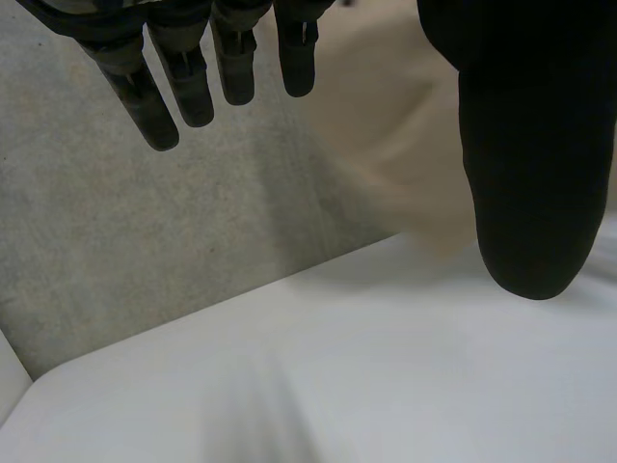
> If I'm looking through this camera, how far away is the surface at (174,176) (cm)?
64.6 cm
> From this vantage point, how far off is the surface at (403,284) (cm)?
58.8 cm
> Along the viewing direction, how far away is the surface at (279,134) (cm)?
68.0 cm
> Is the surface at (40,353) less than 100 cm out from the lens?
Yes
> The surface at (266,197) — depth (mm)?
698 mm
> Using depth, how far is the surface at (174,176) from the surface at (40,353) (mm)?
385 mm
